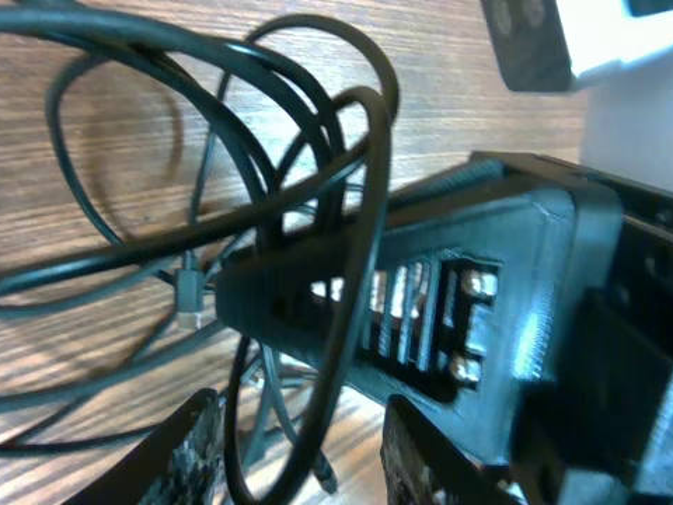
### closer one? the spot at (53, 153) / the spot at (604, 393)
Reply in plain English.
Measured from the camera, the closer of the spot at (53, 153) and the spot at (604, 393) is the spot at (604, 393).

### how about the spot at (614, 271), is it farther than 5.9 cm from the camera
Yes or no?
yes

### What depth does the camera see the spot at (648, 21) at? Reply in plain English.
The z-distance from the camera to the spot at (648, 21) is 8.8 cm.

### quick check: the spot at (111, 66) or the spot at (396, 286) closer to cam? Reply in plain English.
Depth-wise, of the spot at (111, 66) and the spot at (396, 286), the nearer is the spot at (396, 286).

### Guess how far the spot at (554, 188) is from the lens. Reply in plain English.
Along the camera's viewing axis, the spot at (554, 188) is 9.0 cm out.

